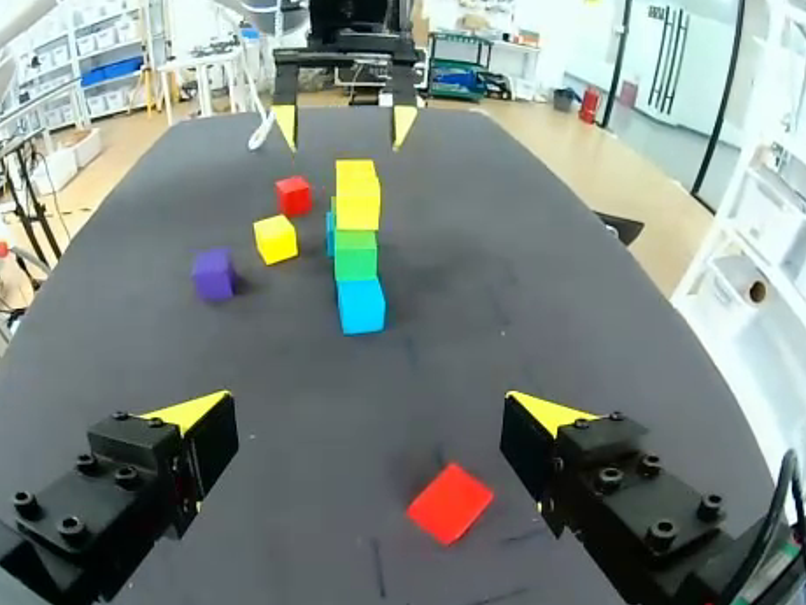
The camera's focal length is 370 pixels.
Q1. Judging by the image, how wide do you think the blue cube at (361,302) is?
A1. 32mm

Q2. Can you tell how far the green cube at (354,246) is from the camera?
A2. 260mm

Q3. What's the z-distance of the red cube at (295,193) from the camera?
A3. 380mm

